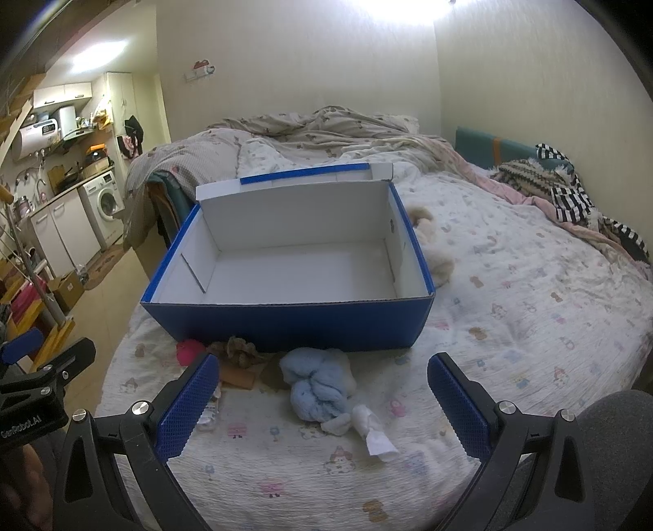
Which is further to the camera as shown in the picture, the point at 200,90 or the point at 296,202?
the point at 200,90

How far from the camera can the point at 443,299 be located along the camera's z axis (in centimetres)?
36.9

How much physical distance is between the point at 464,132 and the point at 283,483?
70.63 inches

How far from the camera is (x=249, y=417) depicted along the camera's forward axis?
246 millimetres

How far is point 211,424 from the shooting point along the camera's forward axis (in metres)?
0.23

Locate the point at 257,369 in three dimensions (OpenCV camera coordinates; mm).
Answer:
(-86, 110, 300)

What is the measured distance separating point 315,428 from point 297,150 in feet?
4.83

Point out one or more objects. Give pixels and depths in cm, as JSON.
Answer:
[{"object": "beige plush", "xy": [435, 253], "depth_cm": 37.6}, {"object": "brown scrunchie", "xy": [241, 349], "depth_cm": 29.0}]

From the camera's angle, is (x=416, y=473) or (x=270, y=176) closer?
(x=416, y=473)

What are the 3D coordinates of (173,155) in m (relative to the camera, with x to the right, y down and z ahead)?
(-0.490, -0.414, 0.626)

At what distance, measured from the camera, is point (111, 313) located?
1.16 meters

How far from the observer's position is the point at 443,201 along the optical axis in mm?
714

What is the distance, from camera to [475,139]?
1.12 meters

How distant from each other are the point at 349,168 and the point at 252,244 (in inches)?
12.36

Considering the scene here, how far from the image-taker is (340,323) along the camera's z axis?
25.6 centimetres

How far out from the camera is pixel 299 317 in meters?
0.25

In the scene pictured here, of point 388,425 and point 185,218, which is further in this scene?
point 185,218

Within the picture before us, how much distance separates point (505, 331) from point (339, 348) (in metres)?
0.25
